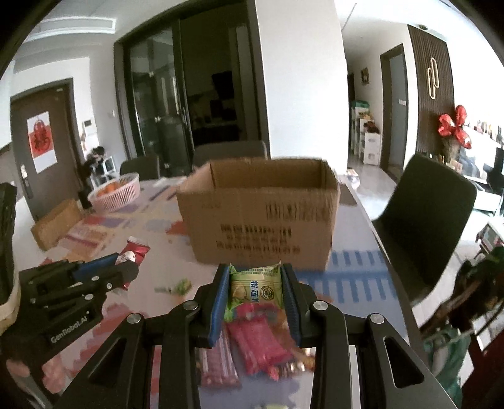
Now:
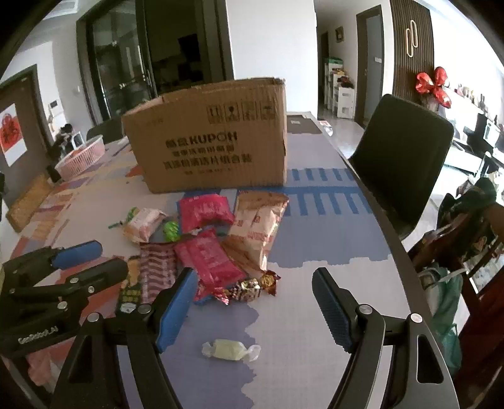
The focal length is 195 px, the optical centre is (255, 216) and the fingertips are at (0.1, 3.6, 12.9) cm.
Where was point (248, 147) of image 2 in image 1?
[300, 242]
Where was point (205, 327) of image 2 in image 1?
[257, 395]
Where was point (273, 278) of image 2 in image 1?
[314, 359]
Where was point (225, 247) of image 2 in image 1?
[275, 332]
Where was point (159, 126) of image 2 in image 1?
[215, 210]
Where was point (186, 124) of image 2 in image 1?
[244, 214]
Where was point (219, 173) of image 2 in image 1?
[269, 259]
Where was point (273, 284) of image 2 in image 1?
[313, 364]
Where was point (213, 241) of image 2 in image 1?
[265, 327]
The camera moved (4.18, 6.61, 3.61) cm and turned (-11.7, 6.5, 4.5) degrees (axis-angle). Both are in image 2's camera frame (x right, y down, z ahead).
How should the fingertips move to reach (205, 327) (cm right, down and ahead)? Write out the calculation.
Match in image 1: (257, 395)
Lens distortion: too large to triangulate
Depth by eye ≈ 15.0 cm
Right of the camera ≈ -4.4 cm
Down from the camera ≈ 10.0 cm
Offset = (right, down, depth) - fingertips = (-4.4, 10.0, 15.0) - (0.1, 3.6, 12.9) = (-4.5, 6.4, 2.1) cm
Is that point where the fingertips would close? no
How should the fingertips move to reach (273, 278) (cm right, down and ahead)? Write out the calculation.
Match in image 1: (314, 359)
Lens distortion: too large to triangulate
Depth by eye ≈ 17.1 cm
Right of the camera ≈ 1.7 cm
Down from the camera ≈ 5.7 cm
Offset = (right, down, depth) - fingertips = (1.7, 5.7, 17.1) - (0.1, 3.6, 12.9) = (1.6, 2.1, 4.2) cm
Is that point where the fingertips would close? no
